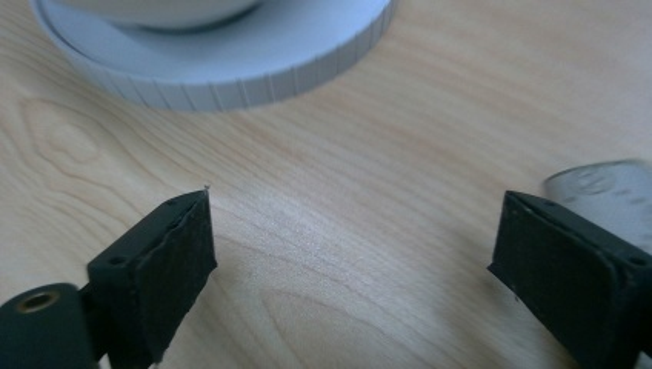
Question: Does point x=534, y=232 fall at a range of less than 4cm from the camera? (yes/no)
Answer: no

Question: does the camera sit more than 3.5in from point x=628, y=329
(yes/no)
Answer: no

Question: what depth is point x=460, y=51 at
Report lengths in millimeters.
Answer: 148mm

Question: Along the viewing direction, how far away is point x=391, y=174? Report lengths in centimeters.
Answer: 12.0cm

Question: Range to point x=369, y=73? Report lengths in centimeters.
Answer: 14.2cm

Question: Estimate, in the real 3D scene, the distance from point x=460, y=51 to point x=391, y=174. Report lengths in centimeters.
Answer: 7.2cm

